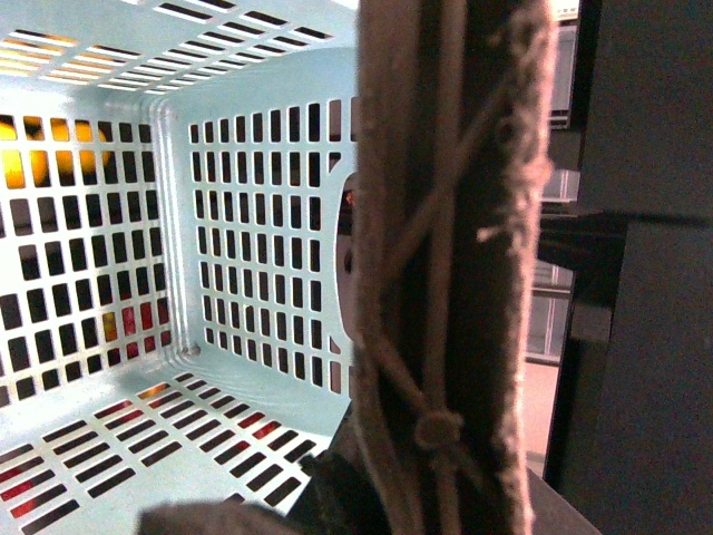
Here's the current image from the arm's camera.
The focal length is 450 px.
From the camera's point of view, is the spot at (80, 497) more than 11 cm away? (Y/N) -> Y
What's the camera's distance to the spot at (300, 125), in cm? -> 27.6 cm
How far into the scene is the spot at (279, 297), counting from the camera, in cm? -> 32.1 cm
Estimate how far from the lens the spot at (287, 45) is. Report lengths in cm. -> 22.5 cm
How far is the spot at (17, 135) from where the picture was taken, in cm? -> 25.3 cm
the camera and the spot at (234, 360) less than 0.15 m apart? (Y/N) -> N
